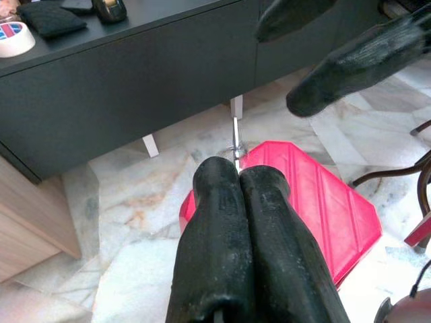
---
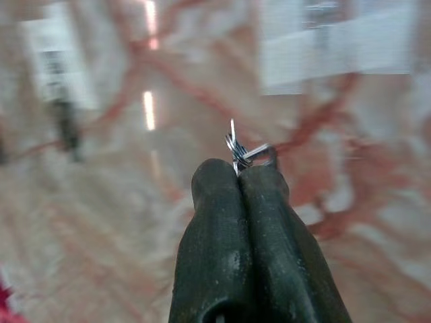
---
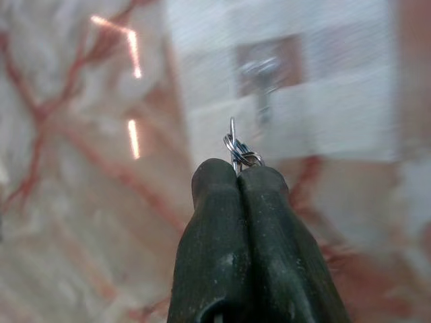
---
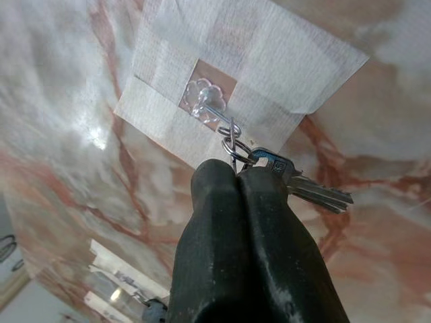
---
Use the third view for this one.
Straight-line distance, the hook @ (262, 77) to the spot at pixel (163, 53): 2.2 inches.
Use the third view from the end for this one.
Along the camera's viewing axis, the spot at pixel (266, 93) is 8.3 inches out.
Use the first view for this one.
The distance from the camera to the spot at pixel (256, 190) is 3.1 inches.
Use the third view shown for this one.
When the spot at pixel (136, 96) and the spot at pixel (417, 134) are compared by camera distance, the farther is the spot at pixel (136, 96).
